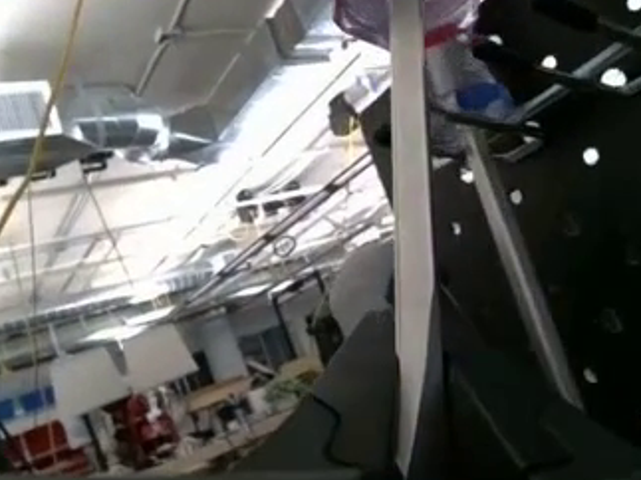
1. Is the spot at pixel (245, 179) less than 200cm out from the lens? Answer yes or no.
No
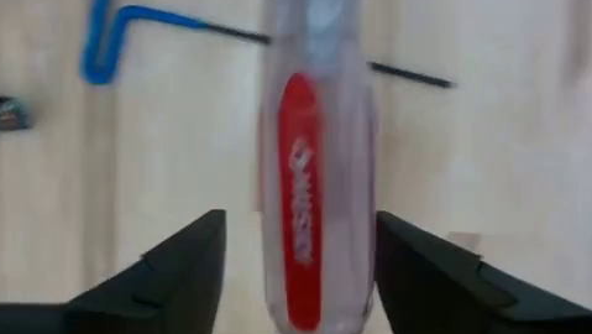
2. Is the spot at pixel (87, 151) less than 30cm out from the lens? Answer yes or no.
Yes
